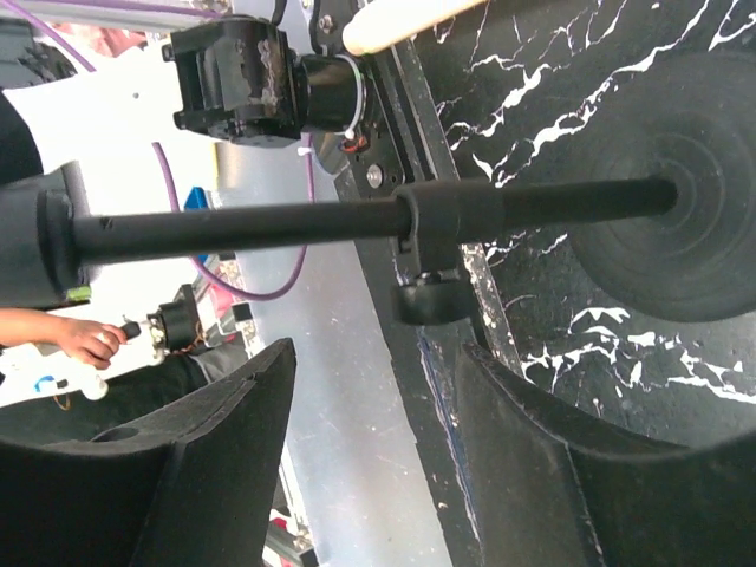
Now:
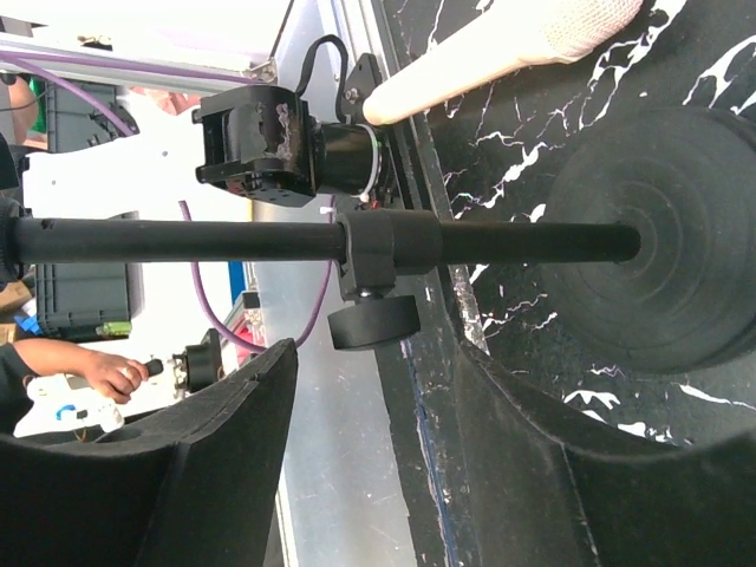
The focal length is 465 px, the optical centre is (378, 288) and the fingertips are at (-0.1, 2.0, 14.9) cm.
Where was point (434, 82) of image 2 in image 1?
[419, 7]
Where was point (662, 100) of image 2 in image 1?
[675, 13]
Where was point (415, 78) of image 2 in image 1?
[398, 3]
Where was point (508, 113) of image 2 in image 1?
[506, 34]
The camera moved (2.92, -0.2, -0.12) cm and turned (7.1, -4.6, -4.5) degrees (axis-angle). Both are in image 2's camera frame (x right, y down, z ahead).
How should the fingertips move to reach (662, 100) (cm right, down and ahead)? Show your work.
Same point in image 1: (675, 13)
Lens distortion: small
Corrected for the turn = (675, 13) rotated by (-7.1, 4.6, 4.5) degrees = (729, 98)
Parallax in x = 729 - 662 = 67 px
Pixels from centre = 729 - 378 = 351 px
Depth = (focal length * move right - pixels from centre * move ahead) / parallax = (465 * 2.92 - 351 * (-0.12)) / 67 = (1357.8 - (-42.12)) / 67 = 1399.92 / 67 = 20.9 cm
Right of the camera = (x - centre x) * depth / focal length = (662 - 378) * 20.9 / 465 = 12.8 cm
Down from the camera = (y - centre y) * depth / focal length = (100 - 288) * 20.9 / 465 = -8.4 cm
From the fingertips = (right, down, depth) - fingertips = (12.8, -8.4, 20.9) - (-0.1, 2.0, 14.9) = (12.9, -10.4, 6.0) cm
Between the fingers? no
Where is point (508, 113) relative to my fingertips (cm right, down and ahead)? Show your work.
Same point in image 1: (506, 34)
Lens distortion: small
Corrected for the turn = (506, 34) rotated by (-7.1, 4.6, 4.5) degrees = (556, 110)
Parallax in x = 556 - 508 = 48 px
Pixels from centre = 556 - 378 = 178 px
Depth = (focal length * move right - pixels from centre * move ahead) / parallax = (465 * 2.92 - 178 * (-0.12)) / 48 = (1357.8 - (-21.36)) / 48 = 1379.16 / 48 = 28.7 cm
Right of the camera = (x - centre x) * depth / focal length = (508 - 378) * 28.7 / 465 = 8.0 cm
Down from the camera = (y - centre y) * depth / focal length = (113 - 288) * 28.7 / 465 = -10.8 cm
From the fingertips = (right, down, depth) - fingertips = (8.0, -10.8, 28.7) - (-0.1, 2.0, 14.9) = (8.1, -12.8, 13.8) cm
Between the fingers? no
